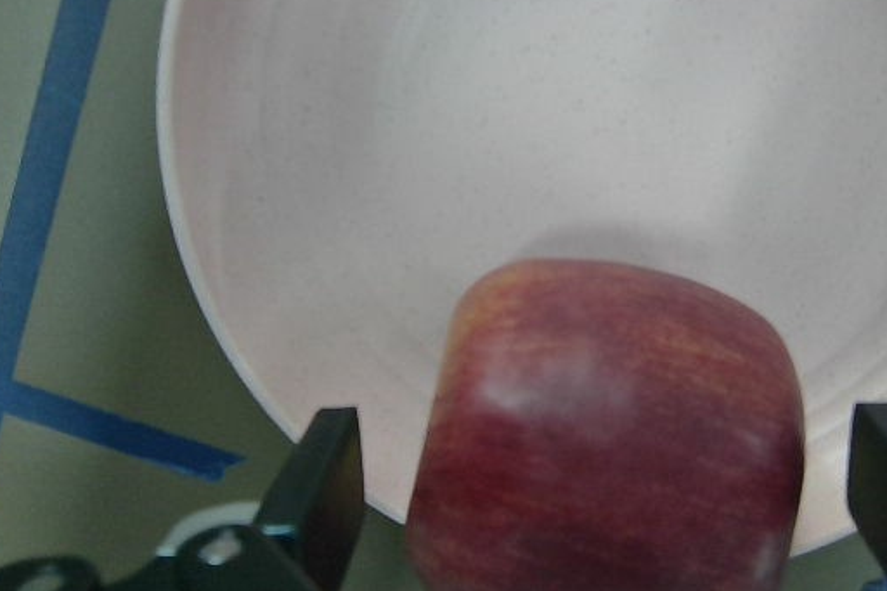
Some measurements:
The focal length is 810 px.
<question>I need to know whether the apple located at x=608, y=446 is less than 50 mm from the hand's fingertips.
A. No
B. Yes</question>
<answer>B</answer>
